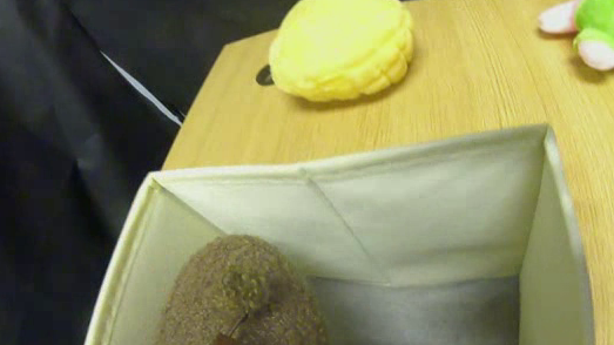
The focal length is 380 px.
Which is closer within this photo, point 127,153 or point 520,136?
point 520,136

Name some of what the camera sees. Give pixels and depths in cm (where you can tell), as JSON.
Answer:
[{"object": "yellow toy", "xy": [342, 41], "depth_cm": 36.4}, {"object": "open box", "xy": [555, 302]}]

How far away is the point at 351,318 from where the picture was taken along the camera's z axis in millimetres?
257

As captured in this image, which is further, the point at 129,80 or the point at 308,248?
the point at 129,80

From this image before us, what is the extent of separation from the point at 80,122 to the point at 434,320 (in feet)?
2.709

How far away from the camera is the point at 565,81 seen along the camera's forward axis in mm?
325

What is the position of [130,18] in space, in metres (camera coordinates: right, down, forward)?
(-0.390, -0.414, 0.744)

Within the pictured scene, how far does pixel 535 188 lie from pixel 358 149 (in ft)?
0.820

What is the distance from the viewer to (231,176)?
0.179 meters

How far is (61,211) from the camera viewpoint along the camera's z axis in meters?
0.709

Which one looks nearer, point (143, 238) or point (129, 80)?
point (143, 238)

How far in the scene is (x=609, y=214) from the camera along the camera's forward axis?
232 mm

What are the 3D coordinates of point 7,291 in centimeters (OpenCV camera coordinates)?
(-59.7, 24.2, 55.7)

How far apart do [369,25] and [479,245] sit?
27.8cm

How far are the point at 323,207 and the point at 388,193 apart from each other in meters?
0.036

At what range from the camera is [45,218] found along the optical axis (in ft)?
2.204

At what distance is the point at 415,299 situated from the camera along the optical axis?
24.5 cm

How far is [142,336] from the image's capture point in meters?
0.177
